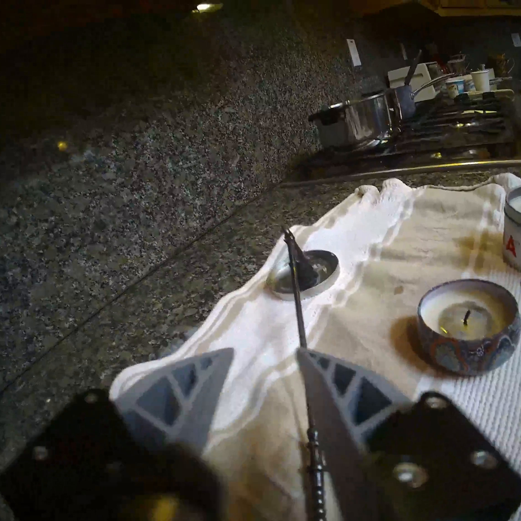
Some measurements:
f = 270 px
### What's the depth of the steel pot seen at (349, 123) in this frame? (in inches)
21.9 inches

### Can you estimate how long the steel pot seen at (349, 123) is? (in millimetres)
169 millimetres

